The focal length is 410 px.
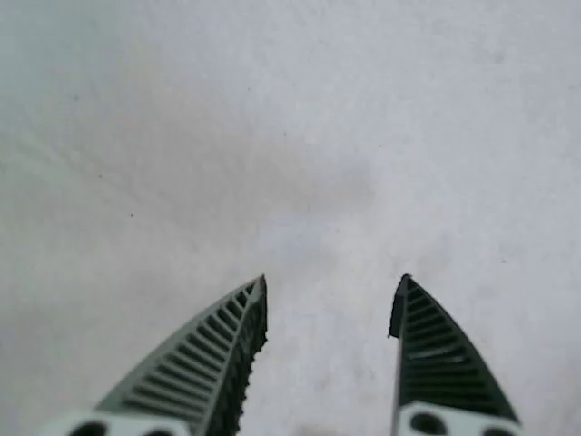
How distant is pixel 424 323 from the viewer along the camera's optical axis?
0.097m

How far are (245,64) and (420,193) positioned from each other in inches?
3.43

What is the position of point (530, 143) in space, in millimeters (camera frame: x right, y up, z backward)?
(102, 32, -175)

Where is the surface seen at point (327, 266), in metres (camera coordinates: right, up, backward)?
(0.015, -0.019, -0.162)

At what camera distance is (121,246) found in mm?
152

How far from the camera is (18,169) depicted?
149 mm

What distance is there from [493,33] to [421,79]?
1.54 inches

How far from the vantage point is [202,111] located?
15.8cm

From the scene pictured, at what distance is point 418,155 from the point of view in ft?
0.553

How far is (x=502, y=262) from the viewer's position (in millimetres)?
171

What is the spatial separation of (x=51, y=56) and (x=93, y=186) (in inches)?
2.00

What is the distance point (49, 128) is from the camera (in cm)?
15.1

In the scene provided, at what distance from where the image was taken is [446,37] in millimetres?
173

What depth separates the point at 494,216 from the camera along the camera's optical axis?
171 millimetres

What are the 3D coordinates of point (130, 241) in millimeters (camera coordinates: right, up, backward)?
(-60, -8, -153)

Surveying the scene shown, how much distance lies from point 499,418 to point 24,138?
0.167 metres

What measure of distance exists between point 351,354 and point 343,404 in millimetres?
19
